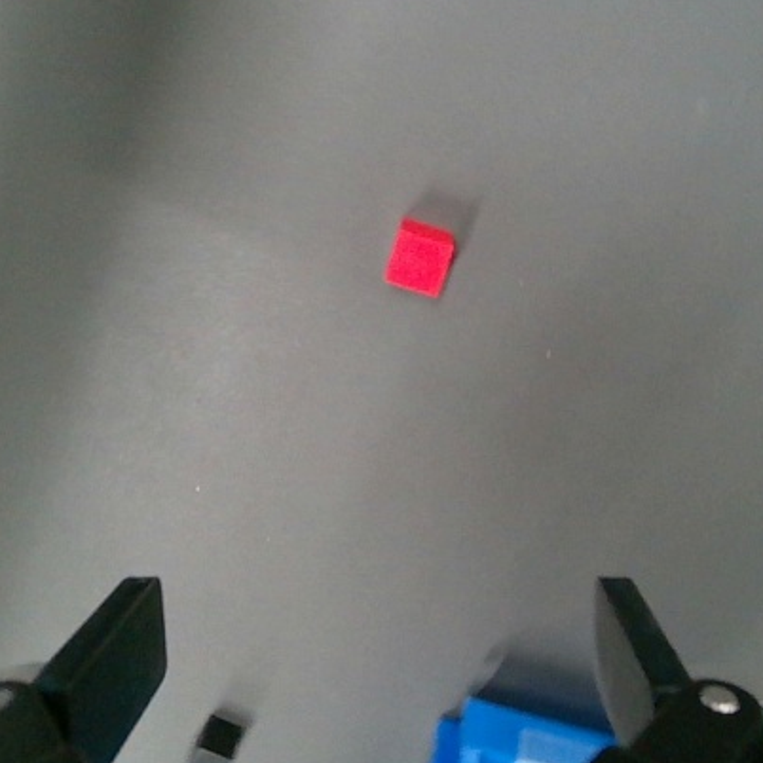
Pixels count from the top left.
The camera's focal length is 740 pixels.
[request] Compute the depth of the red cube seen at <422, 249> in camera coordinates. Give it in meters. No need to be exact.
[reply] 0.47 meters.
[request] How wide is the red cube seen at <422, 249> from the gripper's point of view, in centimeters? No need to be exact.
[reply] 4 centimeters.
